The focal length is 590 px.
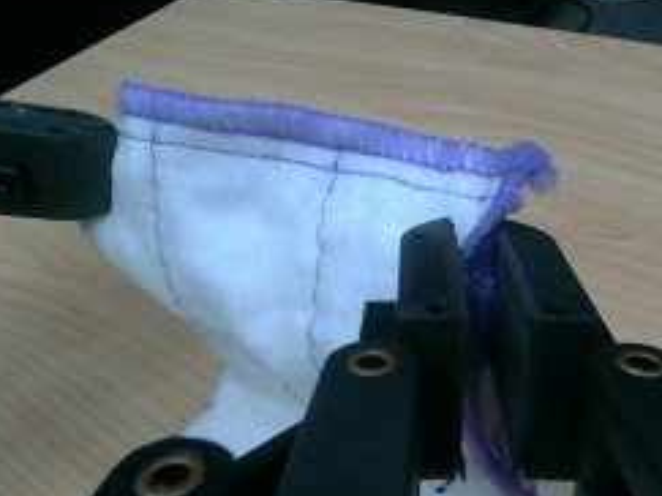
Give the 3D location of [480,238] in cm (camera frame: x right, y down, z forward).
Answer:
(2.5, -0.2, 9.6)

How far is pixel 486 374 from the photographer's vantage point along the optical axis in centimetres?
9.3

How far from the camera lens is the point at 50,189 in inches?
5.94

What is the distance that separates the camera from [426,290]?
0.078 metres

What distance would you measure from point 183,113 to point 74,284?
22.6cm

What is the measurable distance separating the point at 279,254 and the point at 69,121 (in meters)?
0.069

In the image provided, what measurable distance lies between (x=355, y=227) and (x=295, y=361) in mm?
35

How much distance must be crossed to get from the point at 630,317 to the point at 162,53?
450mm

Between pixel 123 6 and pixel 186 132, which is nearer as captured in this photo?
pixel 186 132

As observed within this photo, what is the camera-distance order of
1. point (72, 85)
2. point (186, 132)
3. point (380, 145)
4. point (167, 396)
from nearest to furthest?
point (380, 145)
point (186, 132)
point (167, 396)
point (72, 85)

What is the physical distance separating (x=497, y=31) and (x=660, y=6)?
1.543 meters

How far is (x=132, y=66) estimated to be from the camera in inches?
20.78

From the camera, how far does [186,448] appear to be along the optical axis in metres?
0.063

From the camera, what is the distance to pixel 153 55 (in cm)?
53.5

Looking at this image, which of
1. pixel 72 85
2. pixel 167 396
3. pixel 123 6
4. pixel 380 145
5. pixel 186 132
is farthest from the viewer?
pixel 123 6

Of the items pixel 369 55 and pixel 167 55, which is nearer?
pixel 369 55

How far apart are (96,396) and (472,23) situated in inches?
14.65

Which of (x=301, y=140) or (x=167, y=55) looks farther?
(x=167, y=55)

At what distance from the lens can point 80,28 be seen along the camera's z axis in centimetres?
89.2

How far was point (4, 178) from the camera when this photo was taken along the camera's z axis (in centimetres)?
14.8

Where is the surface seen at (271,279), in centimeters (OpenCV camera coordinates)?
(-1.2, 0.6, 12.3)

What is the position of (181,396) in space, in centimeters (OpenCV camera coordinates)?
(-6.2, 6.3, 26.2)

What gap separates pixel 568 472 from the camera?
76mm
